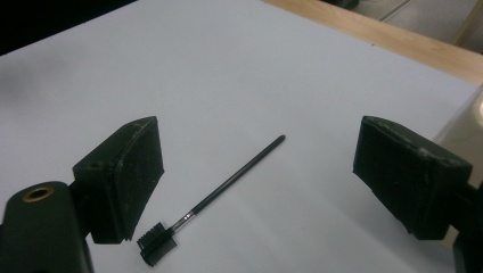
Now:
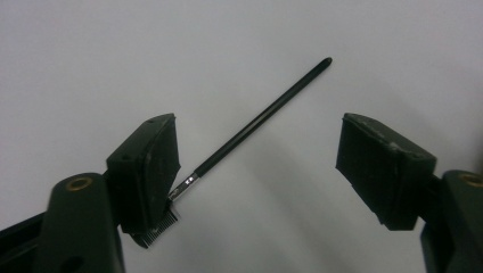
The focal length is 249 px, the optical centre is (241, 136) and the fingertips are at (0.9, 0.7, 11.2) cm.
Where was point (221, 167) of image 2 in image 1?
[214, 206]
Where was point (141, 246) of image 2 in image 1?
[149, 265]
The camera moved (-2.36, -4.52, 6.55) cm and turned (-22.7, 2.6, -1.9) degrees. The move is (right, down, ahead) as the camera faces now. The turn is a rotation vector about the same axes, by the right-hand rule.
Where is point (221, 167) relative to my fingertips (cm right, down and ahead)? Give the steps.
Same point in image 1: (214, 206)
Lens distortion: small
Without the rotation = (214, 206) rotated by (22.7, -2.6, 1.9) degrees = (203, 104)
Shift in y = 104 − 167 = -63 px
Pixels from centre = 104 − 136 = -32 px
Depth = (focal length × move down − pixels from centre × move ahead) ÷ shift = (249 × (-4.52) − (-32) × 6.55) ÷ (-63) = (-1125.48 − (-209.6)) ÷ (-63) = -915.88 ÷ (-63) = 14.5 cm
Right of the camera = (x − centre x) × depth ÷ focal length = (221 − 241) × 14.5 ÷ 249 = -1.2 cm
Down from the camera = (y − centre y) × depth ÷ focal length = (167 − 136) × 14.5 ÷ 249 = 1.8 cm
From the fingertips = (right, down, depth) − fingertips = (-1.2, 1.8, 14.5) − (0.9, 0.7, 11.2) = (-2.1, 1.1, 3.3) cm
Would closing now pinch that exact spot? no
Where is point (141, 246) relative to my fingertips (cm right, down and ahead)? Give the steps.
Same point in image 1: (149, 265)
Lens distortion: small
Without the rotation = (149, 265) rotated by (22.7, -2.6, 1.9) degrees = (144, 155)
Shift in y = 155 − 246 = -91 px
Pixels from centre = 155 − 136 = 19 px
Depth = (focal length × move down − pixels from centre × move ahead) ÷ shift = (249 × (-4.52) − 19 × 6.55) ÷ (-91) = (-1125.48 − 124.45) ÷ (-91) = -1249.93 ÷ (-91) = 13.7 cm
Right of the camera = (x − centre x) × depth ÷ focal length = (141 − 241) × 13.7 ÷ 249 = -5.5 cm
Down from the camera = (y − centre y) × depth ÷ focal length = (246 − 136) × 13.7 ÷ 249 = 6.1 cm
From the fingertips = (right, down, depth) − fingertips = (-5.5, 6.1, 13.7) − (0.9, 0.7, 11.2) = (-6.4, 5.4, 2.5) cm
Would closing now pinch that exact spot? no
